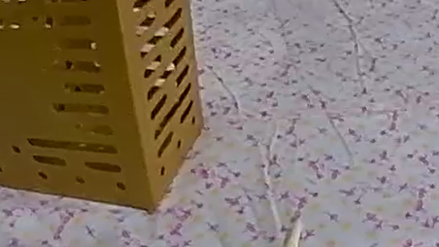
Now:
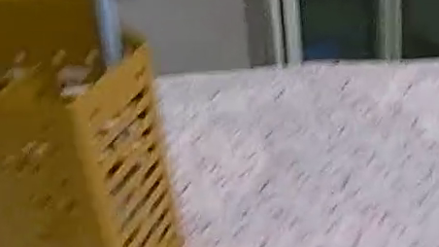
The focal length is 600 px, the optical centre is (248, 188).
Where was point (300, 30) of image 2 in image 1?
out of view
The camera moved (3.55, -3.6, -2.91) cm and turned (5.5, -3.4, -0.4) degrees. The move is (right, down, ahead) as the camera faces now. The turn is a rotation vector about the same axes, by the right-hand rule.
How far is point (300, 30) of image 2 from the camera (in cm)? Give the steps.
Match in image 1: out of view, so can't triangulate
Depth by eye ≈ 139.7 cm
